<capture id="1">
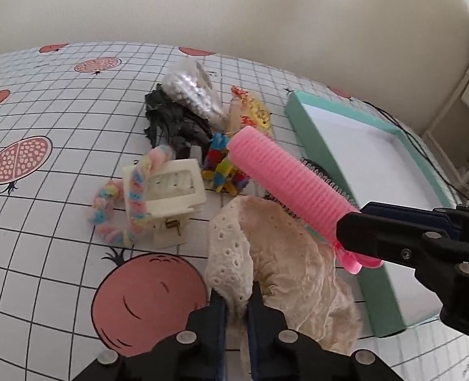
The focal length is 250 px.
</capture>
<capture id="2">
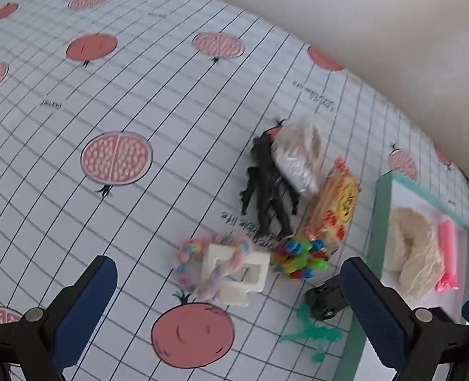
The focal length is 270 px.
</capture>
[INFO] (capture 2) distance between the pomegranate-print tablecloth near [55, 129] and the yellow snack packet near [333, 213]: 29.6 cm
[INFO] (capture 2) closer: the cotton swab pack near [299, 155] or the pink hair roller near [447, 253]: The cotton swab pack
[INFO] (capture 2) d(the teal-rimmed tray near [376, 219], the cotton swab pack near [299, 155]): 14.2 cm
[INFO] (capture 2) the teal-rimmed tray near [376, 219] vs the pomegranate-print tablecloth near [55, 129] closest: The pomegranate-print tablecloth
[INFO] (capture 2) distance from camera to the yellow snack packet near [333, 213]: 23.8 cm
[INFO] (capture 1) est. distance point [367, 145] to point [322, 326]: 29.8 cm
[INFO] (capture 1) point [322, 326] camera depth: 11.4 cm
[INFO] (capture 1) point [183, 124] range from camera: 20.8 cm
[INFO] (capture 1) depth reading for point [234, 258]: 10.5 cm
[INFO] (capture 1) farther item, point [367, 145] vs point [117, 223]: Point [367, 145]
